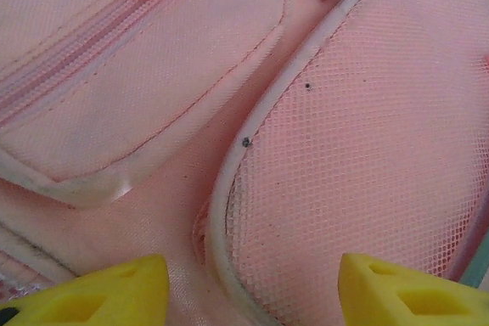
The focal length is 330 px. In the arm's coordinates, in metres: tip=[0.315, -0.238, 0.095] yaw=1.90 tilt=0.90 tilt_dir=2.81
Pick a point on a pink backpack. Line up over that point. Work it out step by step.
Pink backpack: at (126, 58)
Spot straight below the gripper: (240, 266)
Error right in the picture: about -0.034 m
Error up in the picture: about 0.062 m
Picture right, in the arm's axes = (cos(yaw), sin(yaw)) = (cos(1.90), sin(1.90)) = (-0.323, 0.946)
Picture up, in the arm's axes = (-sin(yaw), cos(yaw)) = (-0.946, -0.323)
Move = error right * picture right + error up * picture up = -0.034 * (-0.323, 0.946) + 0.062 * (-0.946, -0.323) = (-0.048, -0.052) m
New position = tip + move = (0.315, -0.238) + (-0.048, -0.052) = (0.267, -0.290) m
Length of the move = sqrt((-0.048)^2 + (-0.052)^2) = 0.071 m
Lined up already (within 0.02 m)? 0.071 >= 0.02, so no
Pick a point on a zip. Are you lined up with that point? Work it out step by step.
Zip: at (40, 81)
Spot straight below the gripper: (240, 266)
Error right in the picture: about -0.055 m
Error up in the picture: about 0.050 m
Picture right, in the arm's axes = (cos(yaw), sin(yaw)) = (cos(1.90), sin(1.90)) = (-0.323, 0.946)
Picture up, in the arm's axes = (-sin(yaw), cos(yaw)) = (-0.946, -0.323)
Move = error right * picture right + error up * picture up = -0.055 * (-0.323, 0.946) + 0.050 * (-0.946, -0.323) = (-0.030, -0.068) m
New position = tip + move = (0.315, -0.238) + (-0.030, -0.068) = (0.285, -0.306) m
Length of the move = sqrt((-0.030)^2 + (-0.068)^2) = 0.074 m
Lined up (within 0.02 m)? 0.074 >= 0.02, so no
